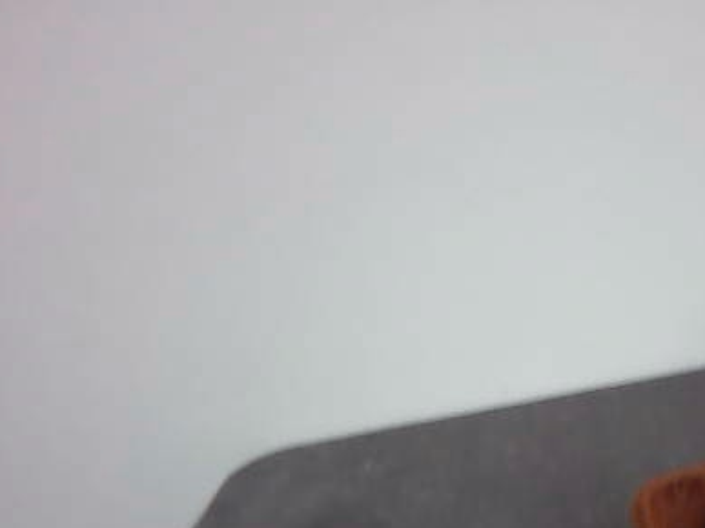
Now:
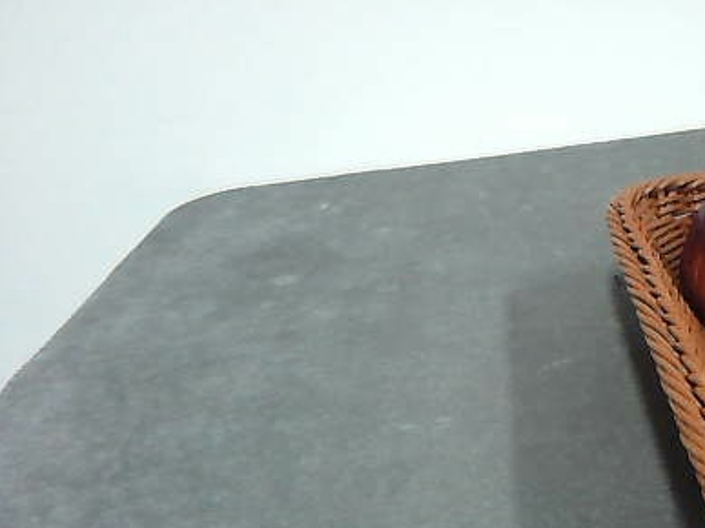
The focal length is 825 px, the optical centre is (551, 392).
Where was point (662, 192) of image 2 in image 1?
[676, 487]
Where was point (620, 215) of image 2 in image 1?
[640, 515]
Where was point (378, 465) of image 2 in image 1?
out of view
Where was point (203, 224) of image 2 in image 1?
[259, 491]
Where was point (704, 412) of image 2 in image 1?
out of view
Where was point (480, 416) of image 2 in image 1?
out of view
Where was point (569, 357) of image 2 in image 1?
out of view
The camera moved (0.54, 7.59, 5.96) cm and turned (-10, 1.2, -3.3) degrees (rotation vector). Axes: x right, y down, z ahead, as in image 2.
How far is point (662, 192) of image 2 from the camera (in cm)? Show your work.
Same point in image 1: (676, 487)
Lens distortion: small
With the camera's turn undone = (676, 487) rotated by (10, -1.2, 3.3) degrees = (656, 349)
Parallax in y = 349 - 192 = 157 px
Pixels from centre = 349 - 392 = -43 px
Depth = (focal length * move down - pixels from centre * move ahead) / parallax = (825 * 7.59 - (-43) * 5.96) / 157 = (6261.75 - (-256.28)) / 157 = 6518.03 / 157 = 41.5 cm
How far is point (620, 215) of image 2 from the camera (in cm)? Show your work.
Same point in image 1: (640, 515)
Lens distortion: small
With the camera's turn undone = (640, 515) rotated by (10, -1.2, 3.3) degrees = (619, 374)
Parallax in y = 374 - 215 = 159 px
Pixels from centre = 374 - 392 = -18 px
Depth = (focal length * move down - pixels from centre * move ahead) / parallax = (825 * 7.59 - (-18) * 5.96) / 159 = (6261.75 - (-107.28)) / 159 = 6369.03 / 159 = 40.1 cm
